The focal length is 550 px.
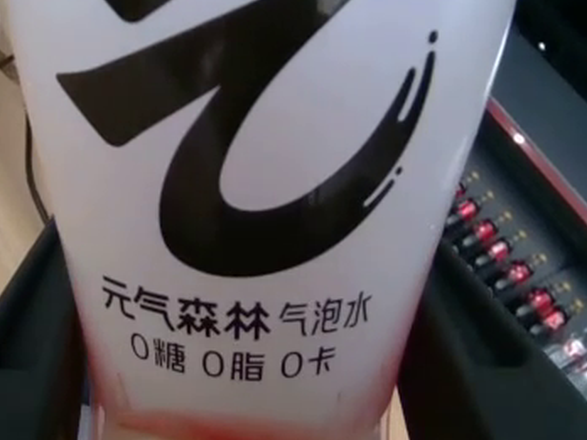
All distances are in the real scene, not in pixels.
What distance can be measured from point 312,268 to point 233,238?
0.037 ft

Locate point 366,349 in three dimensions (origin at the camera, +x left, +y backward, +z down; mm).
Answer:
(-11, -86, 20)

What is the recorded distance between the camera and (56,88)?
6.1 centimetres

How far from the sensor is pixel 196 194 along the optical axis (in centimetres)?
6.4

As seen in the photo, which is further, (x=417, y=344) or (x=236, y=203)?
(x=417, y=344)

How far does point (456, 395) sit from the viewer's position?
0.083m

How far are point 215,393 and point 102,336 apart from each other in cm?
1.9

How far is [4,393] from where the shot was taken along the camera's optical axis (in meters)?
0.070

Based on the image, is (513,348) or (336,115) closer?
(336,115)

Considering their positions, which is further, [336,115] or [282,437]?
[282,437]

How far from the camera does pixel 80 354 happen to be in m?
0.089

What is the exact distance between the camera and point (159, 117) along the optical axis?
60 millimetres

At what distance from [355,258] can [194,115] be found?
29mm

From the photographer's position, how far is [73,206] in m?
0.070

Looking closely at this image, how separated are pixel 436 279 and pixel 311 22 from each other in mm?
58

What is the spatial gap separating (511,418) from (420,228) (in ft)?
0.088

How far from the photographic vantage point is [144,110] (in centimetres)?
5.9

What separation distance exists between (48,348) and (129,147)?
0.036m

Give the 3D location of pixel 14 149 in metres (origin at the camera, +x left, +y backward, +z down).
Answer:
(0.203, -0.378, -0.052)

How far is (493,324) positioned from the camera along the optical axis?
9.1 centimetres

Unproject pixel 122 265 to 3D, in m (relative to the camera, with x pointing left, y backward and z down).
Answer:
(0.023, -0.071, 0.006)
